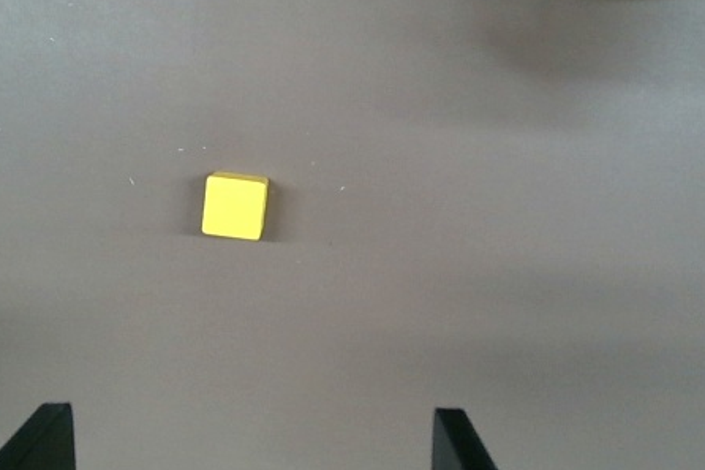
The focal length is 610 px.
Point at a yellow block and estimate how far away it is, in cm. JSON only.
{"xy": [234, 197], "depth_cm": 51.3}
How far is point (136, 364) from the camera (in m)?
0.586
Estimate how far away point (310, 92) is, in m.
0.547
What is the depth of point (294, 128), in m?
0.552
